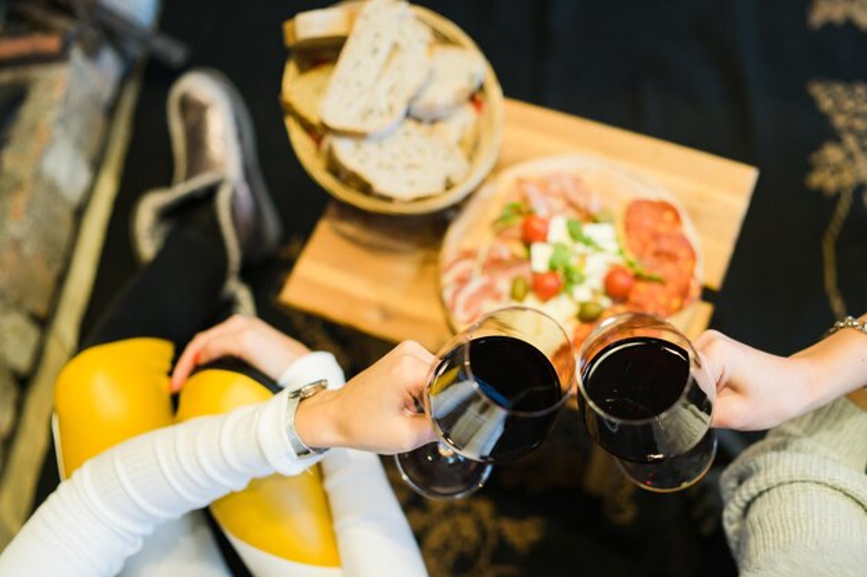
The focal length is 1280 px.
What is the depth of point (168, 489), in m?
0.96
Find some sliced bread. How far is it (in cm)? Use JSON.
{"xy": [400, 162], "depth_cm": 115.8}
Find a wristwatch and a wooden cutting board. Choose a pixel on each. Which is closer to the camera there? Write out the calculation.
Wristwatch: at (291, 417), depth ~ 94.3 cm
Wooden cutting board: at (407, 249), depth ~ 121.1 cm
Compare the depths: 94.3 < 121.1
Closer to the camera: wristwatch
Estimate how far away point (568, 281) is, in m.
1.14
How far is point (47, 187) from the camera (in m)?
1.46
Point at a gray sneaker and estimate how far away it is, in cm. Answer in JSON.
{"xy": [215, 175], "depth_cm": 134.8}
